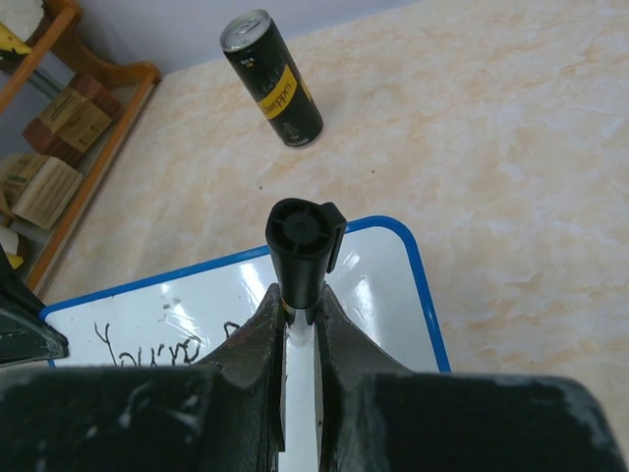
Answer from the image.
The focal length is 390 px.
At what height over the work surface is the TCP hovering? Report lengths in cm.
19.3
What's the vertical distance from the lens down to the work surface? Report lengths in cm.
32.0
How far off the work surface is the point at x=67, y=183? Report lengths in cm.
3.9
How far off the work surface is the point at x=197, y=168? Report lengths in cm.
0.0
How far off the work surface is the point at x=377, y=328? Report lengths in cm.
11.4
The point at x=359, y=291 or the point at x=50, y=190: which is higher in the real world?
point at x=359, y=291
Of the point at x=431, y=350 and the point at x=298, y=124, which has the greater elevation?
point at x=431, y=350
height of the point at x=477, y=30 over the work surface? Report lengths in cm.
0.0
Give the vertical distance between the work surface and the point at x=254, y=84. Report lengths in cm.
10.7
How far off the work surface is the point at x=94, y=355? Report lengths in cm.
11.4
